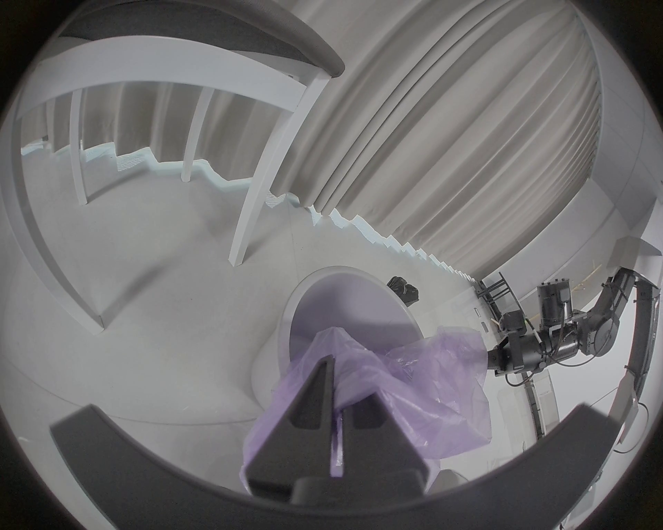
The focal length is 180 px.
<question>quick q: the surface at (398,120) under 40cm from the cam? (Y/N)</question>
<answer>N</answer>
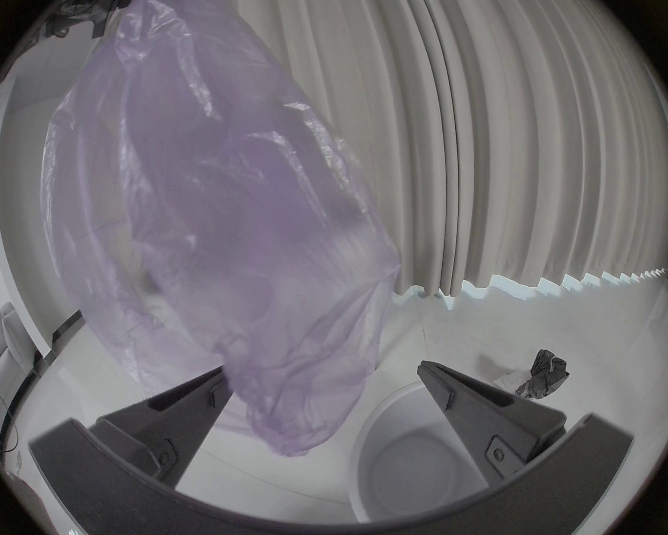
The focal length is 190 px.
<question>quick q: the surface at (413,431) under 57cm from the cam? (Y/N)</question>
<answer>Y</answer>
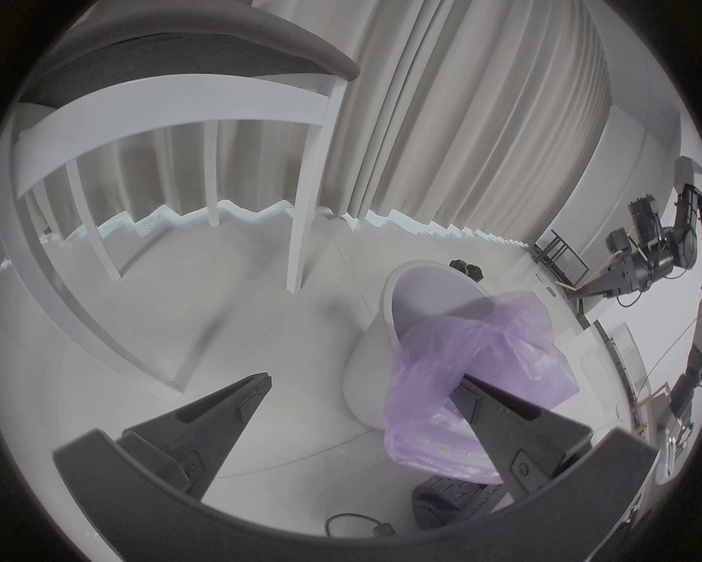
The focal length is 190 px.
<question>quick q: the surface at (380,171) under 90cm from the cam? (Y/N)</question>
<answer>Y</answer>
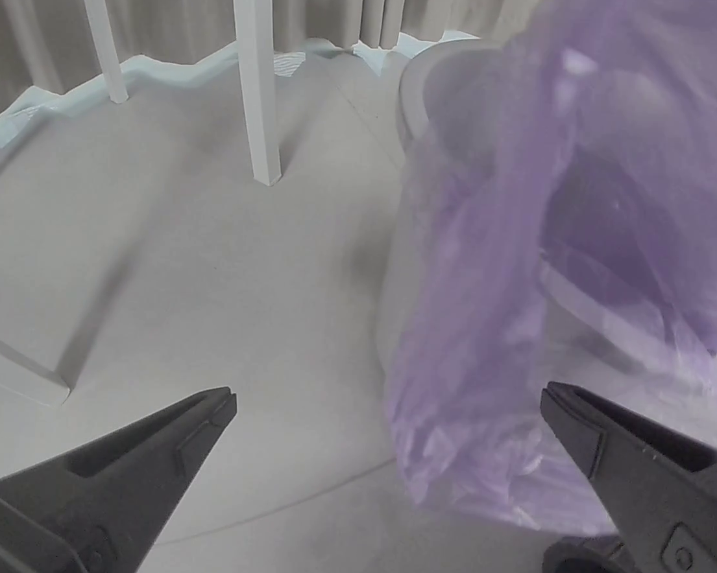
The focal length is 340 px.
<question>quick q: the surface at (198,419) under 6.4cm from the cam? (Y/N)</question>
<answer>N</answer>
